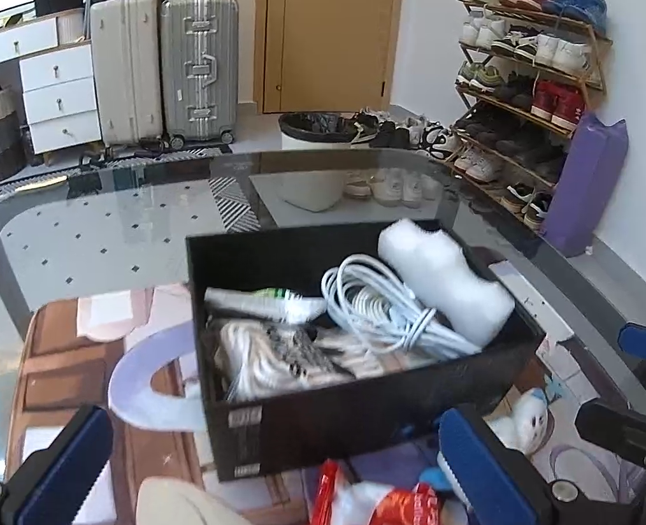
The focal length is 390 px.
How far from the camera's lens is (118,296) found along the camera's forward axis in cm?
27.2

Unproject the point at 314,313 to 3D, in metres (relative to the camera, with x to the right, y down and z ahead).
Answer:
(-0.005, 0.028, 0.216)

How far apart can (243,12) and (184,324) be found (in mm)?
2191

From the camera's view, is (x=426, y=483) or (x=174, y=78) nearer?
(x=426, y=483)

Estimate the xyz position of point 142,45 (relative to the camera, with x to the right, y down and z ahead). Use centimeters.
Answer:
(-74.1, -96.0, 137.3)

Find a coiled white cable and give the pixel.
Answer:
(376,310)

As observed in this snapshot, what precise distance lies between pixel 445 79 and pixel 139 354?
2.305 m

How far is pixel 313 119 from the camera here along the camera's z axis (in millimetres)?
1333

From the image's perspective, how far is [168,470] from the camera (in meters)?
0.172

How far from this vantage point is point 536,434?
0.191 m

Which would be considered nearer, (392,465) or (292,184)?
(392,465)

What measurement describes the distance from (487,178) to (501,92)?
1.433 ft

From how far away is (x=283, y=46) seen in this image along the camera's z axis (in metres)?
2.071

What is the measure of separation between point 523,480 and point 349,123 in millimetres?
1288

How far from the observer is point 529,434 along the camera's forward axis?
189 mm

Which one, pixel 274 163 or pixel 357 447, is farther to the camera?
pixel 274 163

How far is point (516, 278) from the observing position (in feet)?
1.189

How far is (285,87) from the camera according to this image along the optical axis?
2247 mm

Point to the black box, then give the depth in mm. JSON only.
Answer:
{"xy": [344, 418], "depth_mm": 163}
